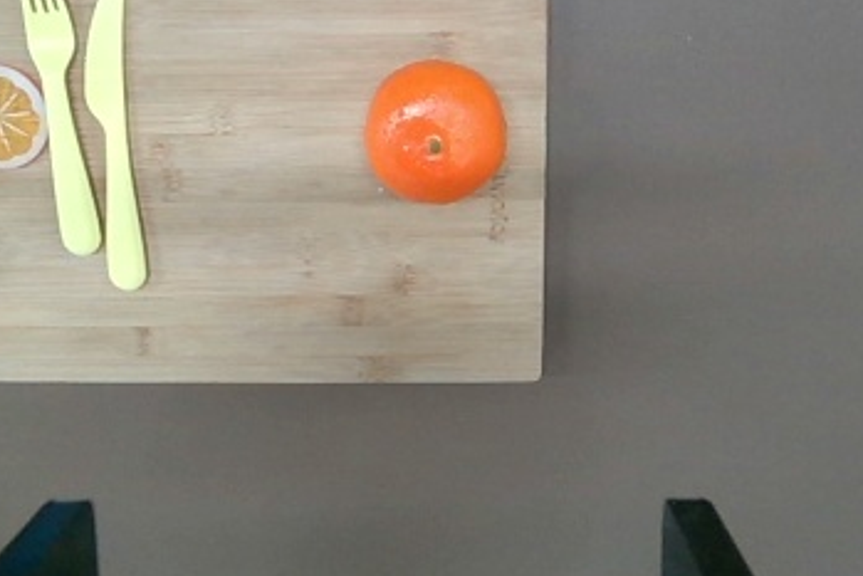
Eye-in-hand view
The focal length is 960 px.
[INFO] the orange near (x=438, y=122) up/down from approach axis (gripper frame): 5 centimetres up
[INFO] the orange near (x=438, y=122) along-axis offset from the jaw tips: 32 centimetres
